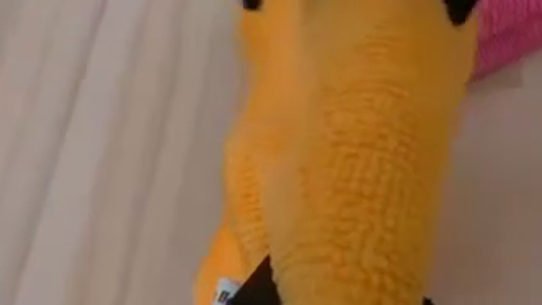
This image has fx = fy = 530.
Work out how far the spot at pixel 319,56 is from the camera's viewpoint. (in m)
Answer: 0.101 meters
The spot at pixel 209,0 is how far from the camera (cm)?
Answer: 27.3 centimeters
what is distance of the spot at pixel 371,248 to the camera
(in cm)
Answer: 7.2 centimeters
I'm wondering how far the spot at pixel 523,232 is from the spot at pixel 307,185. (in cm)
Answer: 13.1 centimeters
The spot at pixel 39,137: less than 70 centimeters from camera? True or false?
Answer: true
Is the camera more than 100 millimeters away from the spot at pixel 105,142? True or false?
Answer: true
